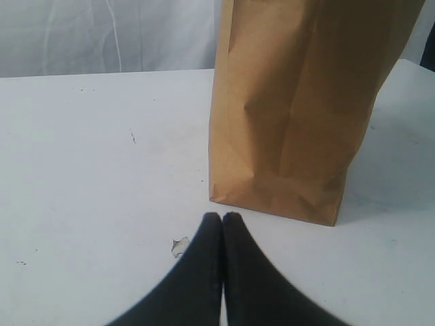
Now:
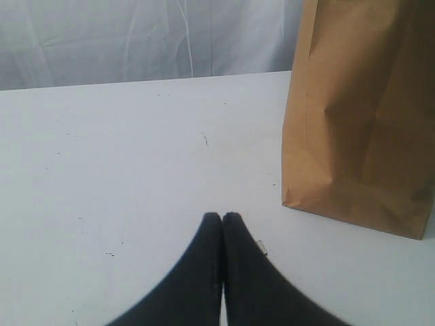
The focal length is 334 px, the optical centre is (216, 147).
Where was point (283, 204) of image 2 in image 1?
[210, 200]
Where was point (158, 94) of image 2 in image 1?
[83, 89]
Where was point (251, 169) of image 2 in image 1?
[179, 166]
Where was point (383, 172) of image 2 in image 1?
[298, 165]
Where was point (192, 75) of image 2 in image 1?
[120, 69]
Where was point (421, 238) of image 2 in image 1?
[333, 225]
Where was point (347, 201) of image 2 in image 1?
[268, 193]
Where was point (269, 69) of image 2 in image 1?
[201, 66]
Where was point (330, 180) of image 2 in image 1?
[252, 175]
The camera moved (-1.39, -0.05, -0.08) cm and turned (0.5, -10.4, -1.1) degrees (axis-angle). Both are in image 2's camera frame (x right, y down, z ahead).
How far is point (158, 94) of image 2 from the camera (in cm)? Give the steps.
Same point in image 1: (83, 89)
Lens distortion: small
Without the rotation = (83, 89) rotated by (-0.5, 10.4, 1.1) degrees = (150, 93)
Disparity in x = 150 - 158 = -8 px, too small to triangulate
Depth by eye ≈ 66.7 cm
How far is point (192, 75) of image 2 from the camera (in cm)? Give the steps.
Same point in image 1: (120, 69)
Lens distortion: small
Without the rotation = (120, 69) rotated by (-0.5, 10.4, 1.1) degrees = (185, 73)
Disparity in x = 185 - 192 = -7 px, too small to triangulate
Depth by eye ≈ 78.3 cm
